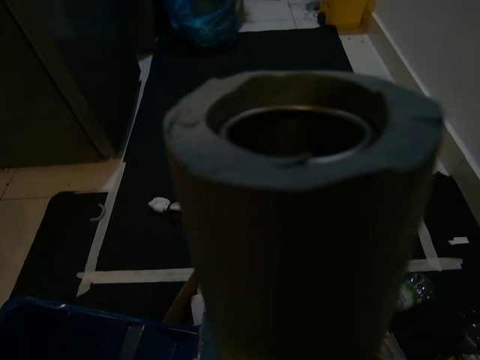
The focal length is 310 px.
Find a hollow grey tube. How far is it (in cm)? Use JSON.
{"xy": [302, 169], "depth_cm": 6.1}
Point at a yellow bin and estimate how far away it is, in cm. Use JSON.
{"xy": [343, 14], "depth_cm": 152.4}
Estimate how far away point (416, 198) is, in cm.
6.3
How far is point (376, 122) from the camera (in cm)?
7.9
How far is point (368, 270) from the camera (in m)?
0.069
